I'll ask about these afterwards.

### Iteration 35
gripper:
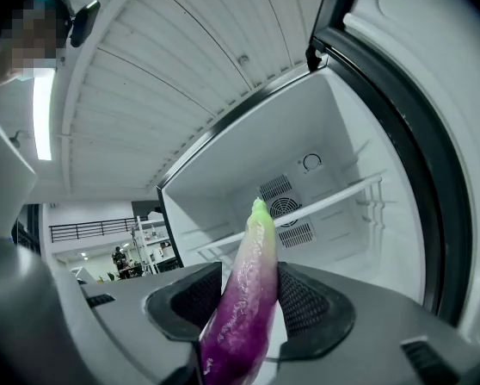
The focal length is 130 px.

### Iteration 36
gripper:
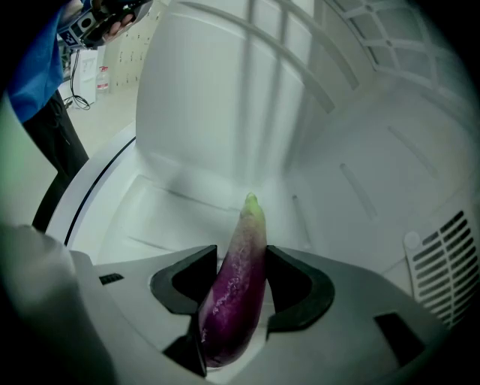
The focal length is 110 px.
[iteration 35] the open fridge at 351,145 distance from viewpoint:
0.163 metres.
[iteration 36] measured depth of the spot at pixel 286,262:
0.065 metres.
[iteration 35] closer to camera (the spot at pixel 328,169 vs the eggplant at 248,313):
The eggplant at 248,313.
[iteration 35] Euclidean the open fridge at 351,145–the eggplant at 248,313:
0.255 metres.
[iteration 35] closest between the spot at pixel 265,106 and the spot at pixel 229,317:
The spot at pixel 229,317.
